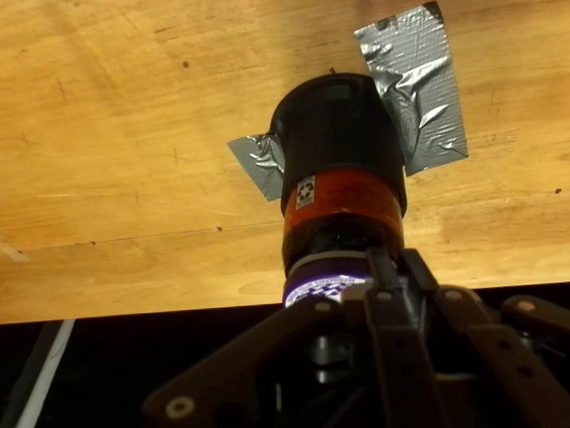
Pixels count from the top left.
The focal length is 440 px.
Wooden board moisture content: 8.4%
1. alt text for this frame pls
A dark robot gripper reaches toward a bottle-like object at a black cylinder on a wooden surface.
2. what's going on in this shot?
A gripper is at a bottle-like item with orange and purple bands, which sits against a black cylindrical holder with silver tape beside it on a wooden surface.
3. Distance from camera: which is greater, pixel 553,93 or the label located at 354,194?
Pixel 553,93 is more distant.
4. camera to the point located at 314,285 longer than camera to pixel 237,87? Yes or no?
no
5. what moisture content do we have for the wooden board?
The wooden board's moisture content is 8.4%.
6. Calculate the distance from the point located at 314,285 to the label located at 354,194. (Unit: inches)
Looks like 2 inches.
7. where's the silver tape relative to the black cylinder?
There are pieces of silver tape on the wood on both the left and right sides of the black cylinder.
